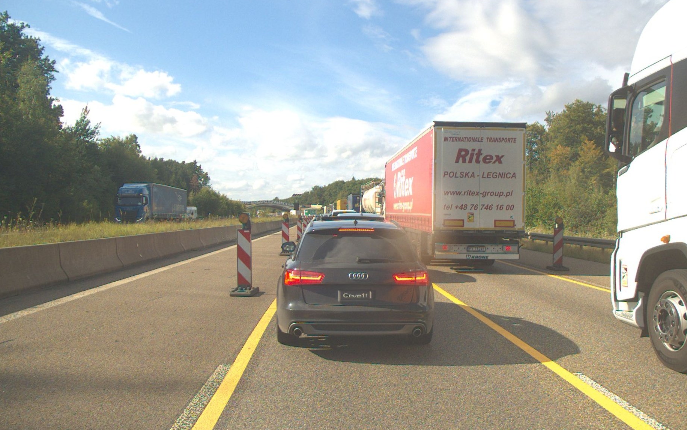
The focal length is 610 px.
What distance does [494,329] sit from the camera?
8.18 metres

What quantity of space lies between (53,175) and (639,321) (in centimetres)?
6158

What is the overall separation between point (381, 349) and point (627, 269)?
3084 millimetres

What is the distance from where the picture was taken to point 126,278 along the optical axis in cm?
1426

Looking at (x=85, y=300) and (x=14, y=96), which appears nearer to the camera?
(x=85, y=300)

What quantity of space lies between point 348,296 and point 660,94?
410 centimetres

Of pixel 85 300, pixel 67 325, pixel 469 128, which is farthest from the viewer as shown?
pixel 469 128

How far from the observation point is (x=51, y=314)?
365 inches

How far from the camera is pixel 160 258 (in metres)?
20.5

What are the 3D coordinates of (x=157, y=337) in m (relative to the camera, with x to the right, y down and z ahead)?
(-2.32, 1.45, 7.60)

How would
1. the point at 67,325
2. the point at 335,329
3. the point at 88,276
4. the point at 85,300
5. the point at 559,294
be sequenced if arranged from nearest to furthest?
1. the point at 335,329
2. the point at 67,325
3. the point at 85,300
4. the point at 559,294
5. the point at 88,276

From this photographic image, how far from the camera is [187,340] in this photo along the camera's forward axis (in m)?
7.40

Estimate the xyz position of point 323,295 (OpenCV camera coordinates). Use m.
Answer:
(-0.20, 0.81, 6.36)

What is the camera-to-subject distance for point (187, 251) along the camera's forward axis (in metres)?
24.3

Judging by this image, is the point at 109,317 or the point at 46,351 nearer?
the point at 46,351

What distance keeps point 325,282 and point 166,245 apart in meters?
16.4

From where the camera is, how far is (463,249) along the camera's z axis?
1657 centimetres

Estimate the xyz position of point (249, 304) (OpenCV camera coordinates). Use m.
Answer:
(-1.63, 1.48, 10.51)

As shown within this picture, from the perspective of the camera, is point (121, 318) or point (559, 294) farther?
point (559, 294)

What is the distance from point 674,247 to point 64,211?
215ft

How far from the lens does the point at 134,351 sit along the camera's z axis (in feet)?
22.4

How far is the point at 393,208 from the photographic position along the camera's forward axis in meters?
27.0

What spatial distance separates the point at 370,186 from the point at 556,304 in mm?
34012
